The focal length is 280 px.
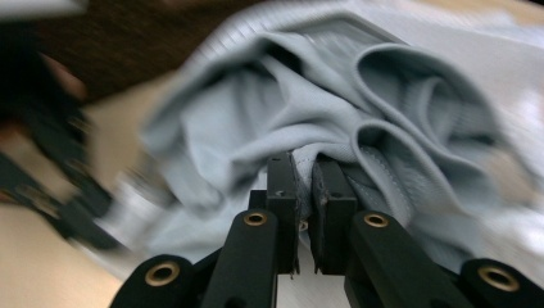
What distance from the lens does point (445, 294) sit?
4.6 centimetres

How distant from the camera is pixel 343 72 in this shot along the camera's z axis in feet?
0.354

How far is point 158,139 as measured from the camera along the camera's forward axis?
130mm

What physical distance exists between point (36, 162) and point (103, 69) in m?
0.094

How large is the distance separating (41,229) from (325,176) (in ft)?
0.673

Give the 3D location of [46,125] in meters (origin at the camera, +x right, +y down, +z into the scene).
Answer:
(-0.108, -0.014, 0.133)

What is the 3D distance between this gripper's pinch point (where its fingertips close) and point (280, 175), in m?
0.027

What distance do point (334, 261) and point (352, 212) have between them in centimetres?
1.4

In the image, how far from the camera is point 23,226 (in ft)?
0.622

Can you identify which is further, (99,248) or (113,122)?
(113,122)

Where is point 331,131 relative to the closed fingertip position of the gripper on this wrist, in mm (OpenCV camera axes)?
(13, -15, -10)

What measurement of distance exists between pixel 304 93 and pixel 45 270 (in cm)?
18.9

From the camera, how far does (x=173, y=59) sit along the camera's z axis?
10.71 inches

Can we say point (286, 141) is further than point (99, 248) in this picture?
No

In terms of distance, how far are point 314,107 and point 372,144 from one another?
2.5 centimetres

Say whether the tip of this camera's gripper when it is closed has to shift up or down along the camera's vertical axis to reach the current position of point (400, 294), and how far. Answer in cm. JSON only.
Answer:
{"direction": "down", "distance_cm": 1.7}

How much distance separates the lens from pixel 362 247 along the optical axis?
6.1cm

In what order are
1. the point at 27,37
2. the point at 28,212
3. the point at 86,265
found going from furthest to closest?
1. the point at 28,212
2. the point at 86,265
3. the point at 27,37

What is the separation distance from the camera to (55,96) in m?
0.137

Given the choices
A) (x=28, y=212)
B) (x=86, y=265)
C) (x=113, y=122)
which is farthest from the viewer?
(x=113, y=122)

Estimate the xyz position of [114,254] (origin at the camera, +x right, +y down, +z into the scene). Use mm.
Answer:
(-80, 52, 142)

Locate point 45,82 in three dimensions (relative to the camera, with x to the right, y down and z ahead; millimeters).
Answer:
(-110, -35, 134)

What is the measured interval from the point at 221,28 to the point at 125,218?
0.678 feet

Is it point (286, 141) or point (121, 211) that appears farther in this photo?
point (121, 211)

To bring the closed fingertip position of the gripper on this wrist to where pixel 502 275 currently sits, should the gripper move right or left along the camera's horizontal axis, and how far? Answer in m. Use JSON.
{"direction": "right", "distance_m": 0.035}

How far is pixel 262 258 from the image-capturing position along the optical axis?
5.6 centimetres

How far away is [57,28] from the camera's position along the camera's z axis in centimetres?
20.9
